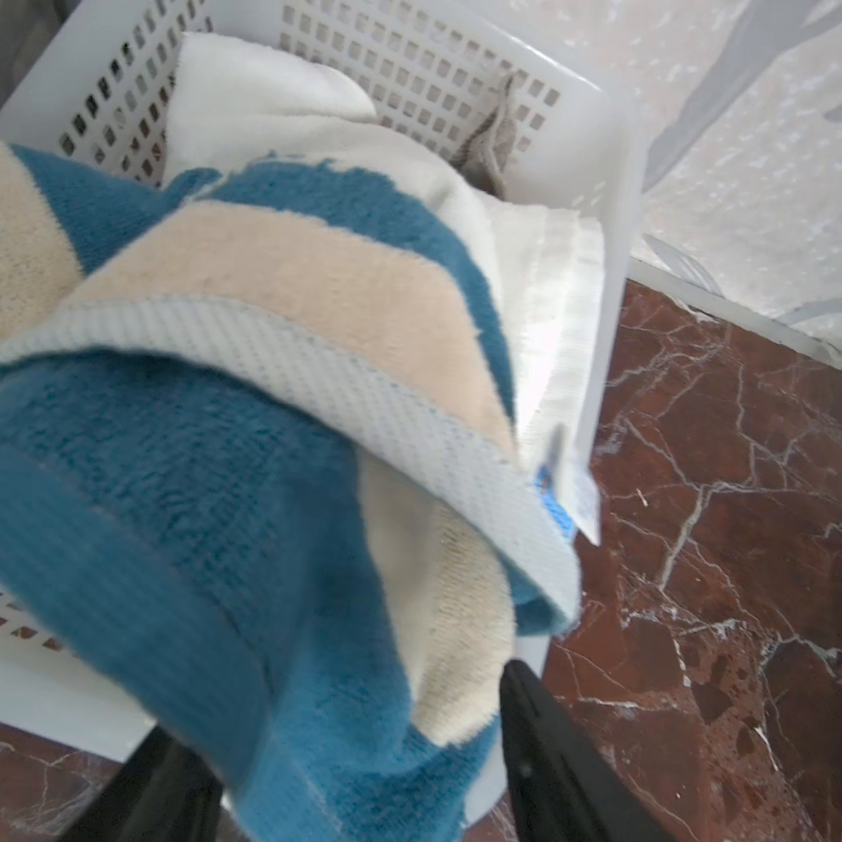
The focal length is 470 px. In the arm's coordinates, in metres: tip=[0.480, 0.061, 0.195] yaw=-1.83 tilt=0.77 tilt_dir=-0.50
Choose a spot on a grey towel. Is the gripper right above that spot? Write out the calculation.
Grey towel: at (487, 146)
Going straight down, the gripper lands at: (288, 608)
Error right in the picture ≈ 0.092 m
Error up in the picture ≈ 0.228 m
Picture right, in the arm's axes = (cos(yaw), sin(yaw)) = (cos(-1.83), sin(-1.83)) = (-0.256, -0.967)
Picture up, in the arm's axes = (-sin(yaw), cos(yaw)) = (0.967, -0.256)
Move = error right × picture right + error up × picture up = 0.092 × (-0.256, -0.967) + 0.228 × (0.967, -0.256) = (0.197, -0.147) m
New position = tip + move = (0.480, 0.061) + (0.197, -0.147) = (0.677, -0.086) m
Distance to move = √(0.197² + (-0.147)²) = 0.246 m
Lined up (within 0.02 m)? 0.246 ≥ 0.02, so no
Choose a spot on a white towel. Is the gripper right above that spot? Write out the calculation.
White towel: at (264, 95)
Going straight down, the gripper lands at: (288, 608)
Error right in the picture ≈ -0.028 m
Error up in the picture ≈ 0.241 m
Picture right, in the arm's axes = (cos(yaw), sin(yaw)) = (cos(-1.83), sin(-1.83)) = (-0.256, -0.967)
Picture up, in the arm's axes = (-sin(yaw), cos(yaw)) = (0.967, -0.256)
Move = error right × picture right + error up × picture up = -0.028 × (-0.256, -0.967) + 0.241 × (0.967, -0.256) = (0.240, -0.035) m
New position = tip + move = (0.480, 0.061) + (0.240, -0.035) = (0.720, 0.026) m
Distance to move = √(0.240² + (-0.035)²) = 0.243 m
Lined up (within 0.02 m)? 0.243 ≥ 0.02, so no
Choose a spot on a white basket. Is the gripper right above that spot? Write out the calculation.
White basket: at (424, 58)
Going straight down, the gripper lands at: (288, 608)
Error right in the picture ≈ 0.061 m
Error up in the picture ≈ 0.286 m
Picture right, in the arm's axes = (cos(yaw), sin(yaw)) = (cos(-1.83), sin(-1.83)) = (-0.256, -0.967)
Picture up, in the arm's axes = (-sin(yaw), cos(yaw)) = (0.967, -0.256)
Move = error right × picture right + error up × picture up = 0.061 × (-0.256, -0.967) + 0.286 × (0.967, -0.256) = (0.261, -0.132) m
New position = tip + move = (0.480, 0.061) + (0.261, -0.132) = (0.741, -0.071) m
Distance to move = √(0.261² + (-0.132)²) = 0.292 m
Lined up (within 0.02 m)? 0.292 ≥ 0.02, so no
